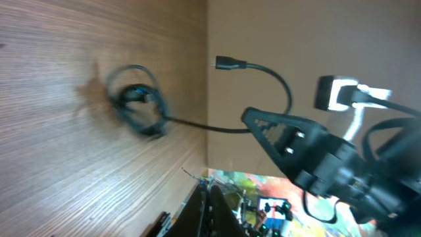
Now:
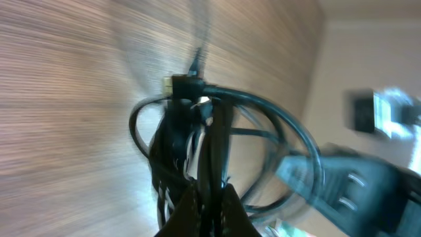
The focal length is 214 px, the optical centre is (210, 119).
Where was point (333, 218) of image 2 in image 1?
moved
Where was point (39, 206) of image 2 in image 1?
out of view
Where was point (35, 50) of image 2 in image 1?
out of view
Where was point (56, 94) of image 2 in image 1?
out of view
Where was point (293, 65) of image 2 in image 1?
[181, 21]
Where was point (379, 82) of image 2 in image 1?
[261, 27]
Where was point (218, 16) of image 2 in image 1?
out of view
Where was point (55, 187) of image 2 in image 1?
out of view
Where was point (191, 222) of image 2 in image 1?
on the gripper
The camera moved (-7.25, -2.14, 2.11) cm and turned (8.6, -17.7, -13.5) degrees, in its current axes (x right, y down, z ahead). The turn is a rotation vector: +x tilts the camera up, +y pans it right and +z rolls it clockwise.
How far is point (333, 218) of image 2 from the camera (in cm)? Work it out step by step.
Match in image 1: it moved, so can't triangulate
Estimated depth ≈ 17.4 cm
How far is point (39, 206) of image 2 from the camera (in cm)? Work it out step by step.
Match in image 1: out of view, so can't triangulate
Estimated depth ≈ 18.7 cm
